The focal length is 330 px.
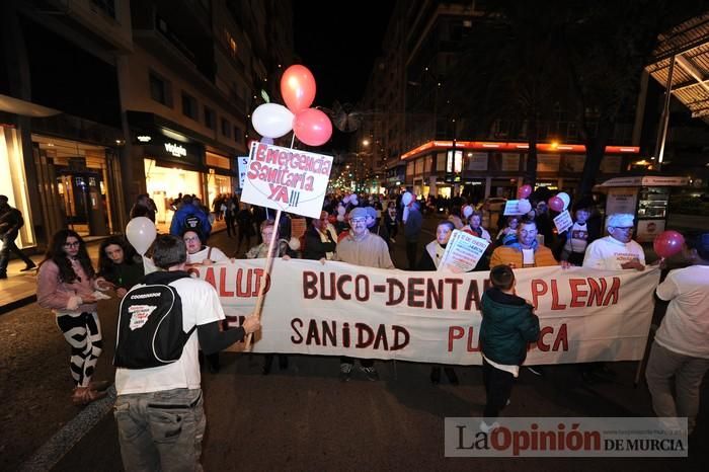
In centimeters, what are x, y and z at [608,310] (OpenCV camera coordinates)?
(304, 89, 401)

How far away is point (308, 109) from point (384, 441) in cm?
354

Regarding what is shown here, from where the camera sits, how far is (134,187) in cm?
1469

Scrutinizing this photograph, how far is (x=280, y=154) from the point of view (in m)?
3.35

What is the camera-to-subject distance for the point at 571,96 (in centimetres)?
1352

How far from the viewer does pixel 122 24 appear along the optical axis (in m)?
12.8

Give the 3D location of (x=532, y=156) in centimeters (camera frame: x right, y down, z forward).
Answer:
(986, -441, 1855)

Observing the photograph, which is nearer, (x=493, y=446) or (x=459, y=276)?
(x=493, y=446)

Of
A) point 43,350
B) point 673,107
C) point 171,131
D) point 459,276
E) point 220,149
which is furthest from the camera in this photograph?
point 673,107

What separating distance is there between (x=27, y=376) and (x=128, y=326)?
3.59 m

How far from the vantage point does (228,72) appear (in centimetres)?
2694

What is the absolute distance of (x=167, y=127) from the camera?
15.8 meters

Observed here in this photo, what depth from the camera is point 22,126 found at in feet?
32.8

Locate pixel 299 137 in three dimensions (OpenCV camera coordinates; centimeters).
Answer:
(-64, -115, 389)

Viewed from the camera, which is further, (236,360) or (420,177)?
(420,177)

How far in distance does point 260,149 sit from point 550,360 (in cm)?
407

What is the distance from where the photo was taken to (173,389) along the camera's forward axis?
197cm

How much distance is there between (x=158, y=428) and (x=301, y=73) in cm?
370

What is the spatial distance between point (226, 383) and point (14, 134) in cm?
1157

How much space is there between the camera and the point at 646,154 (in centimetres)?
3566

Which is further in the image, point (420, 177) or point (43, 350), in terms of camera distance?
point (420, 177)

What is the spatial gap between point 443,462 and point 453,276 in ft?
6.14

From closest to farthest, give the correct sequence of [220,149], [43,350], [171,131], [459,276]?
[459,276], [43,350], [171,131], [220,149]
